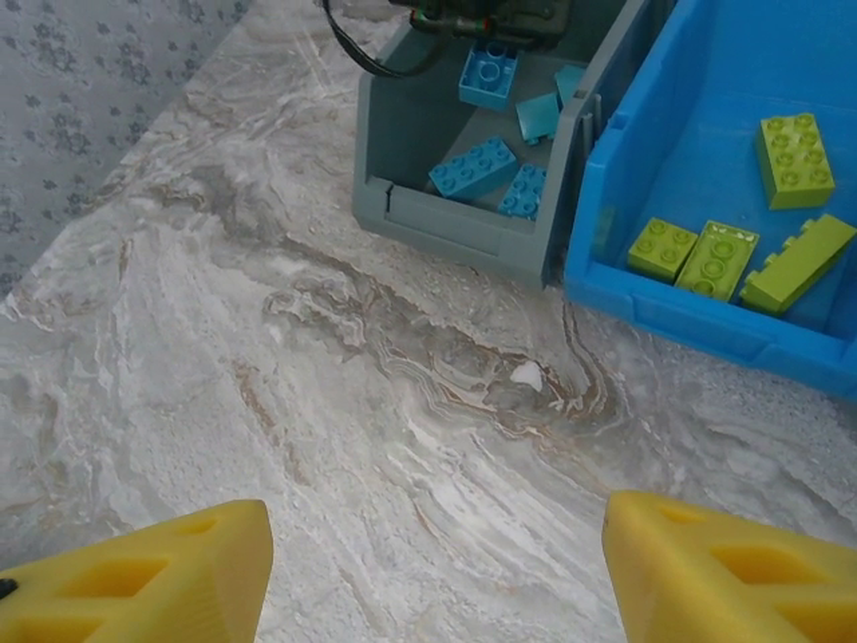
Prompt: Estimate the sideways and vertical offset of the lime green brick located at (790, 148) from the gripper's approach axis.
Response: right by 9.3 inches, then up by 1.2 inches

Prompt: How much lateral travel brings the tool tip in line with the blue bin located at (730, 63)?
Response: right by 8.6 inches

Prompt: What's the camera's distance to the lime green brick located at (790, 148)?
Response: about 13.4 inches

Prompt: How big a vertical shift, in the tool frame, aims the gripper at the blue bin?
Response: up by 3.2 inches

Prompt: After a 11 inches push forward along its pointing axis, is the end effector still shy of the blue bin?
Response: yes

